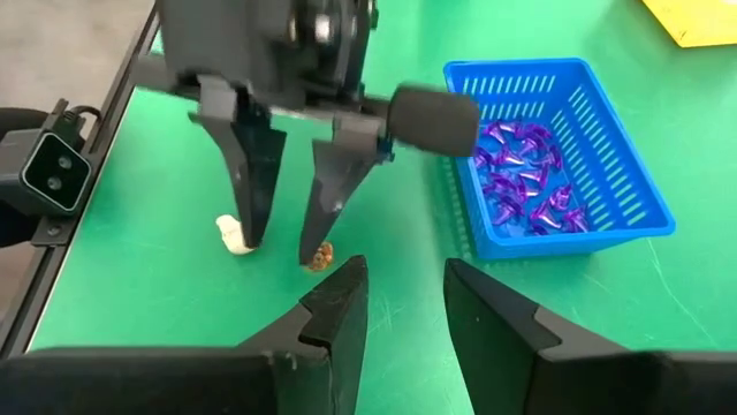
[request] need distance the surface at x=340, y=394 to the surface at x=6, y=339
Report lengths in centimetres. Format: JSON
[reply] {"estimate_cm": 26.7}
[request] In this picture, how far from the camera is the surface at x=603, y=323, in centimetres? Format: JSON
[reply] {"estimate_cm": 23.8}
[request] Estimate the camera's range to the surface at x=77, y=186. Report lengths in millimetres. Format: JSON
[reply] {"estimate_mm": 267}
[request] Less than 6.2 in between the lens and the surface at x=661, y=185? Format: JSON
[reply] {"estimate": false}
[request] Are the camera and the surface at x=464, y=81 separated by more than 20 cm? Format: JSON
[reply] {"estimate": true}
